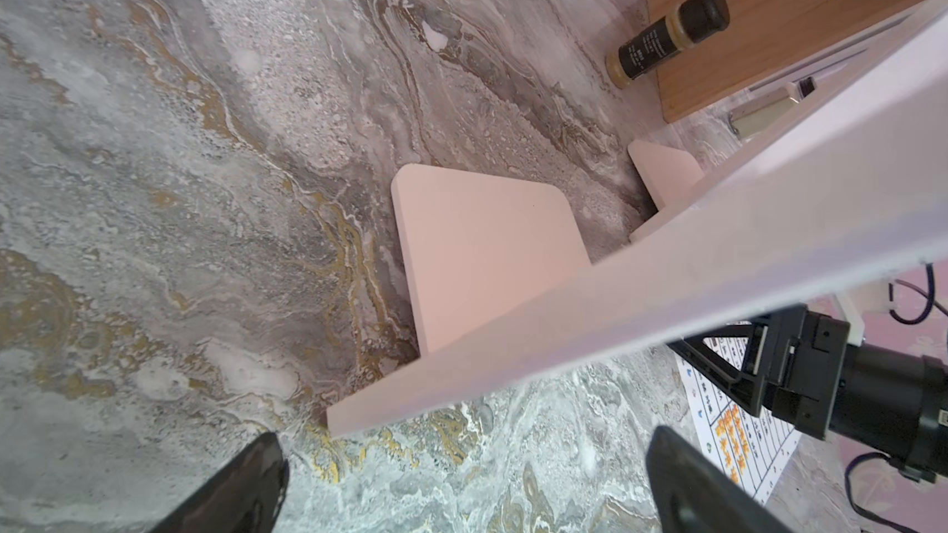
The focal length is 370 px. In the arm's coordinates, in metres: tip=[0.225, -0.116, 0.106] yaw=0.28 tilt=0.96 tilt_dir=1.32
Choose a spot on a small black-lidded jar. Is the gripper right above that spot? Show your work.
Small black-lidded jar: pixel (698, 17)
Where the gripper would land: (355, 415)
Error right in the picture: about 0.255 m
Error up in the picture: about 0.294 m
Picture right, in the arm's axes = (cos(yaw), sin(yaw)) = (cos(0.28), sin(0.28)) = (0.961, 0.276)
Picture up, in the arm's axes = (-sin(yaw), cos(yaw)) = (-0.276, 0.961)
Move = error right * picture right + error up * picture up = 0.255 * (0.961, 0.276) + 0.294 * (-0.276, 0.961) = (0.164, 0.353) m
New position = tip + move = (0.225, -0.116) + (0.164, 0.353) = (0.389, 0.237) m
Length of the move = sqrt(0.164^2 + 0.353^2) = 0.389 m
Lined up (within 0.02 m)? 0.389 >= 0.02, so no
